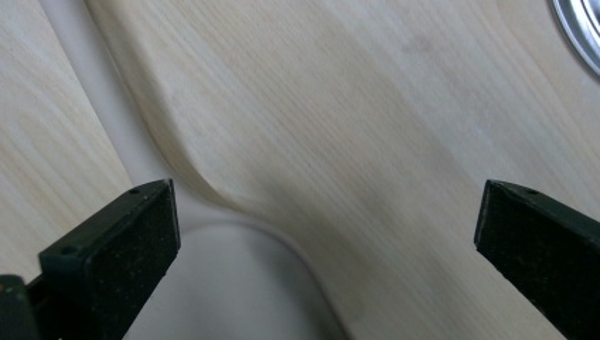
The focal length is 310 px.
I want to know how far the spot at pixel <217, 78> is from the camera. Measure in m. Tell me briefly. Somewhere near 0.127 m.
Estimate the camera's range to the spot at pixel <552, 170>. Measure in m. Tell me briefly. I'd estimate 0.128 m.
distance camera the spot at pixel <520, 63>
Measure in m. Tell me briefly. I'd say 0.124 m.
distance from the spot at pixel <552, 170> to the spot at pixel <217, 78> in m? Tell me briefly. Roughly 0.145 m in a straight line.
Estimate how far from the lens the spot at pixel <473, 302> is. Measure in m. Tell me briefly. I'd say 0.136 m.
